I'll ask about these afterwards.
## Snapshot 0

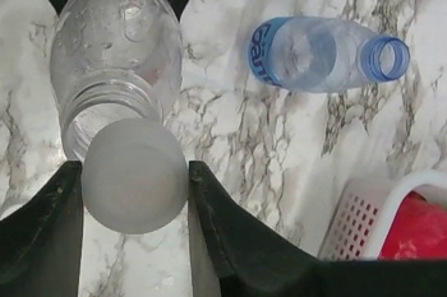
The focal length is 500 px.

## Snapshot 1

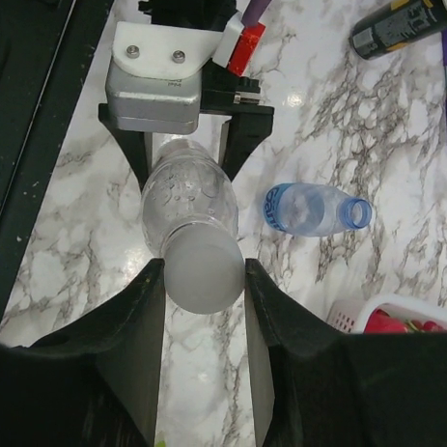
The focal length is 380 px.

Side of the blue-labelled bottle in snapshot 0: right.
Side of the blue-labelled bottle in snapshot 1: right.
